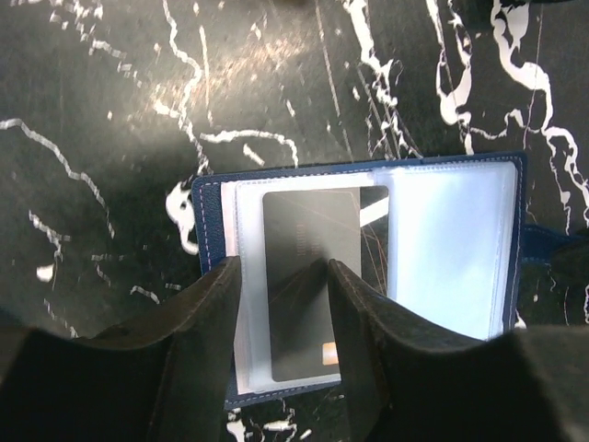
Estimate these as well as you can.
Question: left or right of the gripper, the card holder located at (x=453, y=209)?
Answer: right

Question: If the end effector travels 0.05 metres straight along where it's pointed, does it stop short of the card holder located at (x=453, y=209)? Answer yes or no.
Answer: No

